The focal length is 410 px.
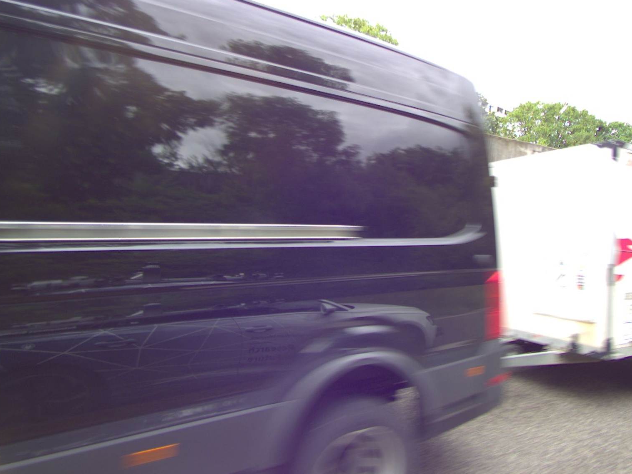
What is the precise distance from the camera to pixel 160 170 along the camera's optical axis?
5.38ft

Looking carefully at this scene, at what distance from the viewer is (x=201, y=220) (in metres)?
1.72

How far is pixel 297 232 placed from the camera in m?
1.89

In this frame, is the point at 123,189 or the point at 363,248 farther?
the point at 363,248

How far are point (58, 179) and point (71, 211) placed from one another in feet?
0.39

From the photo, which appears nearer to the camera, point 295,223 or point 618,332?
point 295,223

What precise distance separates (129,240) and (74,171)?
288 millimetres

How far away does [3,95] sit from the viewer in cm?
145

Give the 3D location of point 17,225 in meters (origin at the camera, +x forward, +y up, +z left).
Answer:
(1.42, 0.04, 0.98)

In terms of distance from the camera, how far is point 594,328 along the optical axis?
4289 mm

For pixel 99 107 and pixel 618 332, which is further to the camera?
pixel 618 332

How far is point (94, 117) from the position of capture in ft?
5.02

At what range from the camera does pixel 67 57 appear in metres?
1.55

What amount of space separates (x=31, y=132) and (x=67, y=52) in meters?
0.31

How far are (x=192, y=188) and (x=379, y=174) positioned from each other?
996mm

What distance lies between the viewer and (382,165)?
6.65ft

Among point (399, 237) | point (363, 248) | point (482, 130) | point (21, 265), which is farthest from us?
point (482, 130)

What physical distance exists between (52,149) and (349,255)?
1.29 m

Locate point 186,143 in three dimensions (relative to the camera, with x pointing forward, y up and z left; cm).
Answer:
(175, 37, 53)

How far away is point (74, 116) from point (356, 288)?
1382 millimetres

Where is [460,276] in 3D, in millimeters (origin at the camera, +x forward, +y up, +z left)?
(2354, -223, -849)

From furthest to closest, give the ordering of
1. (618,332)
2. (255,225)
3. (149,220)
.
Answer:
1. (618,332)
2. (255,225)
3. (149,220)

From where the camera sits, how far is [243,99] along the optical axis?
1.80m
